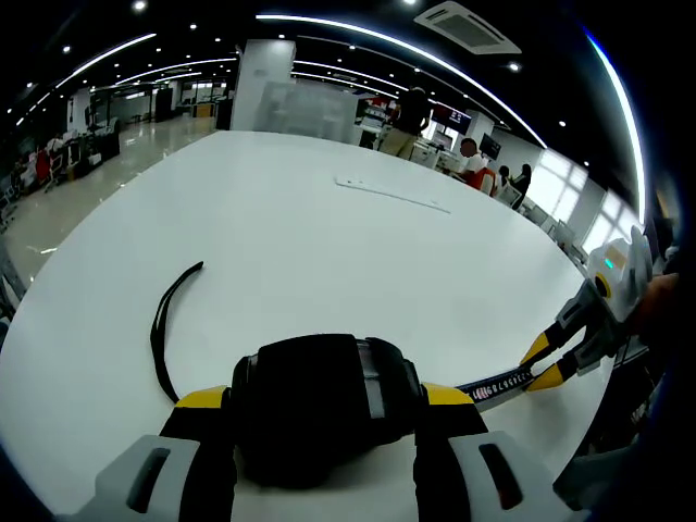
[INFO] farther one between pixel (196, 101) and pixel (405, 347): pixel (196, 101)
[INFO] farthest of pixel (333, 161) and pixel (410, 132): pixel (410, 132)
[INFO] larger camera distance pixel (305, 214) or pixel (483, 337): pixel (305, 214)
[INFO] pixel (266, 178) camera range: 0.392 meters
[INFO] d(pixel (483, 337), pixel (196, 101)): 6.909 meters
